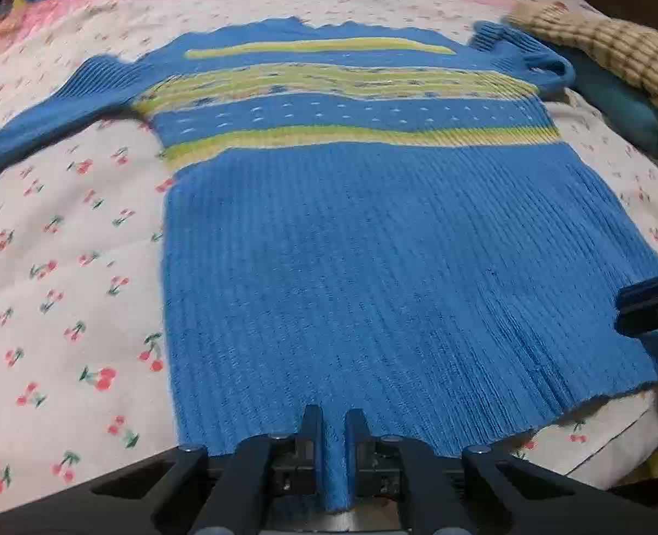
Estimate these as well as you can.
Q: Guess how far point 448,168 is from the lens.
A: I'd say 26 centimeters.
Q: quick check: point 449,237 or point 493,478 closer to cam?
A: The nearer one is point 493,478.
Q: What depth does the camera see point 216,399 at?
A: Roughly 15 centimeters from the viewpoint.
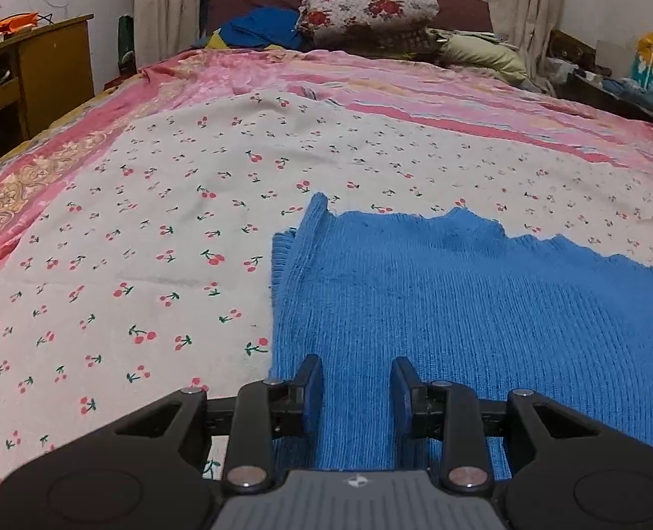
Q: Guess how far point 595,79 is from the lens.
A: I'd say 135 centimeters.
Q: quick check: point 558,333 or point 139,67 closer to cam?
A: The nearer one is point 558,333.
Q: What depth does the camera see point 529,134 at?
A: Roughly 58 centimeters from the viewpoint.
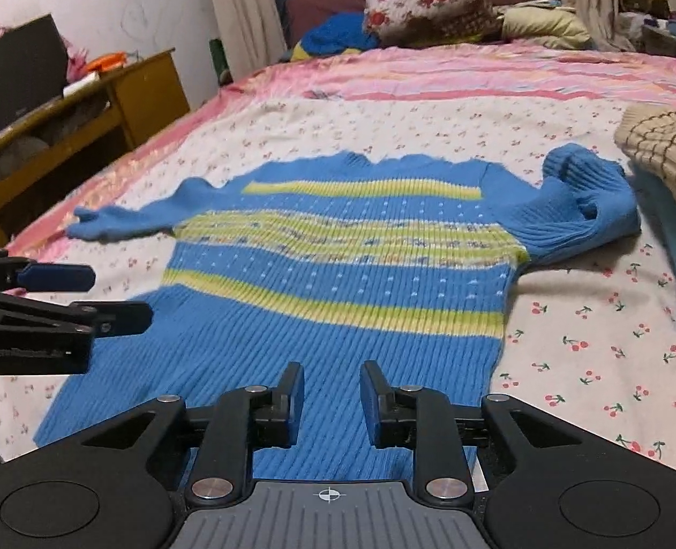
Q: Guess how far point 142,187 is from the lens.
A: I'd say 65 centimeters.
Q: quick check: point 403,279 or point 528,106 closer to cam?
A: The nearer one is point 403,279.
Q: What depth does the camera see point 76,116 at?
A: Roughly 116 centimeters from the viewpoint.
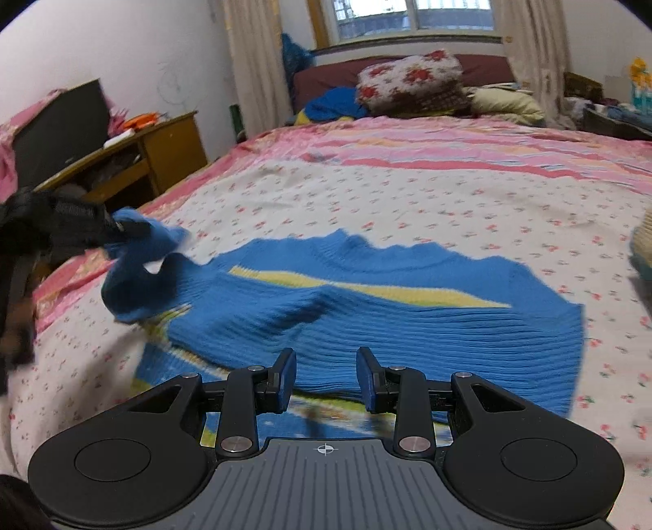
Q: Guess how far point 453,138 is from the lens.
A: I'd say 68 centimeters.
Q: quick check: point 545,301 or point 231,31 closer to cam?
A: The nearer one is point 545,301.
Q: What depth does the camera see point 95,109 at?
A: Roughly 105 centimeters from the viewpoint.
